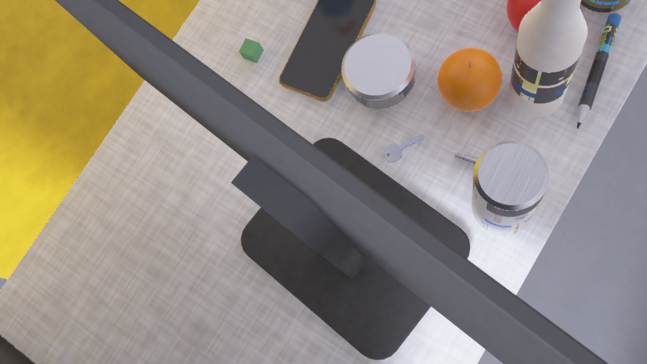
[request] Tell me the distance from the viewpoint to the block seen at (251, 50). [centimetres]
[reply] 77.5
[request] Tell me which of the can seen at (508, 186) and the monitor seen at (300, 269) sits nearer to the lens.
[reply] can
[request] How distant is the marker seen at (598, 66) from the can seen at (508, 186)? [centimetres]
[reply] 22.4
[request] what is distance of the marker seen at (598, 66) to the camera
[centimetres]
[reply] 68.4
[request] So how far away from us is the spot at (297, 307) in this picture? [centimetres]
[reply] 69.5
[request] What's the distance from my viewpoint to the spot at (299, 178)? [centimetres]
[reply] 34.6
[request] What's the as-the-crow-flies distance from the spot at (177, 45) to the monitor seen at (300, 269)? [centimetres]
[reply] 44.5
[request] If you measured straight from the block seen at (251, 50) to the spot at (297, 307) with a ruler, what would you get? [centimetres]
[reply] 31.7
